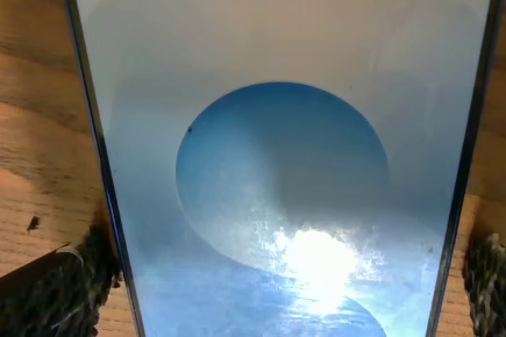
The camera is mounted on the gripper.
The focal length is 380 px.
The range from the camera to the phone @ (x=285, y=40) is seven centimetres.
